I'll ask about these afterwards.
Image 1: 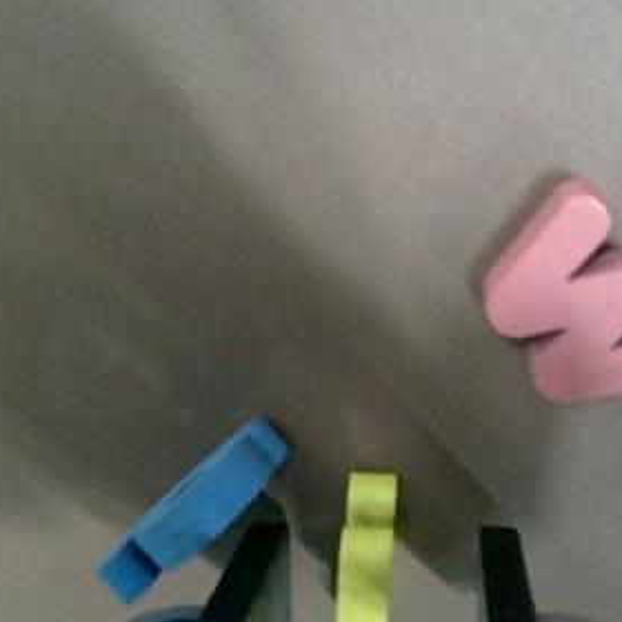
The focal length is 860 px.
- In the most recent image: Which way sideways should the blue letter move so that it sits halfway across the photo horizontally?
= right
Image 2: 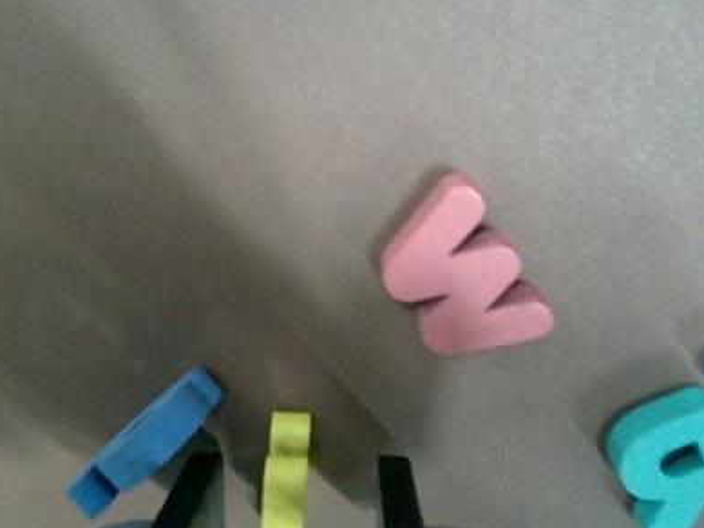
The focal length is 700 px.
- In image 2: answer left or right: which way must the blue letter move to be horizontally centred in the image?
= right
